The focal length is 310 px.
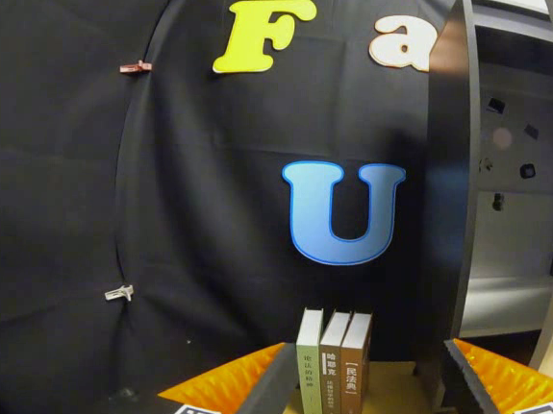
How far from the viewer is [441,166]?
50.8cm

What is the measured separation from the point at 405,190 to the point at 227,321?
689 mm

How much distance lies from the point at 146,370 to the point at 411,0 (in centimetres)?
160.8

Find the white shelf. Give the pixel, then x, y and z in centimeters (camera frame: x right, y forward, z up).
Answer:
(510, 303), at (44.3, 44.9, -22.8)

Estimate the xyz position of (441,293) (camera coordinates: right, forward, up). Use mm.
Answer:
(276, 456, -176)

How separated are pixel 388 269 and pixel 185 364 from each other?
73.9cm

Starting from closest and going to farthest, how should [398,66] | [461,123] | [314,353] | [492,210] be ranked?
[461,123] < [314,353] < [492,210] < [398,66]

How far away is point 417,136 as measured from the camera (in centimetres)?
76.4

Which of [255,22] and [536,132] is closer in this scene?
[536,132]

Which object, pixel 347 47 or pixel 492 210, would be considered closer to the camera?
pixel 492 210

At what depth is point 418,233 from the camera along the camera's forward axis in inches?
30.59

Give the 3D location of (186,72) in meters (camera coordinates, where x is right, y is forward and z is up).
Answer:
(-0.309, 0.845, 0.455)

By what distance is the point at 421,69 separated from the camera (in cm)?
74.6

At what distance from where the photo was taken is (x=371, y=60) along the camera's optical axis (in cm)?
77.2

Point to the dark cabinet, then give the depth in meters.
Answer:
(449, 188), 0.454 meters

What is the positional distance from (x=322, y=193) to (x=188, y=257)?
17.36 inches

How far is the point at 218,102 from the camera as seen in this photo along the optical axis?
0.845 metres

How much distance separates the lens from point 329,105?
801 mm

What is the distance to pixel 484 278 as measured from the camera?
0.622 m
